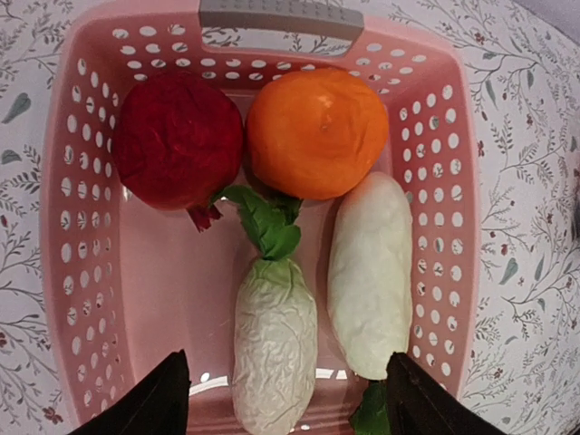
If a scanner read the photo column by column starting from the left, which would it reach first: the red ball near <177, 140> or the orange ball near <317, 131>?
The red ball.
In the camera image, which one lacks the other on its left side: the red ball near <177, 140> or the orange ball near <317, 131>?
The red ball.
